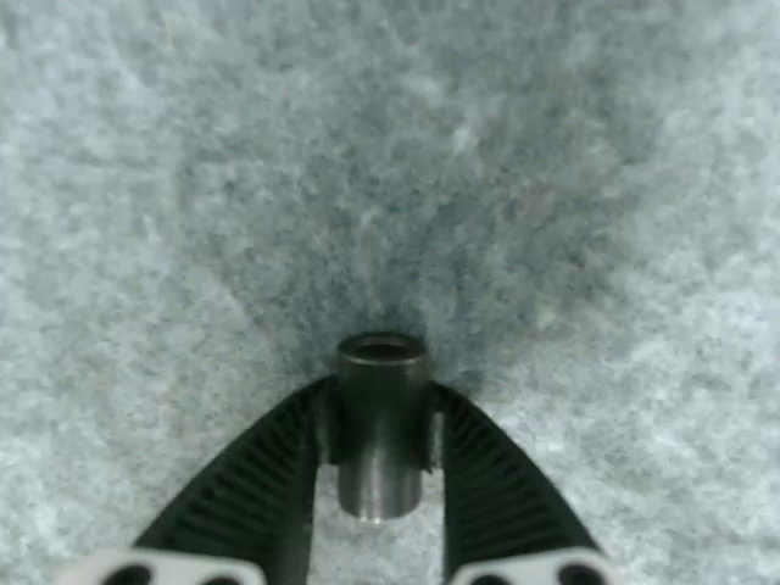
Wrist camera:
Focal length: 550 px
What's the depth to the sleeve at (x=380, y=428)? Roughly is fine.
4 inches.
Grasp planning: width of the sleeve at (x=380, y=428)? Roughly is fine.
1 inch.
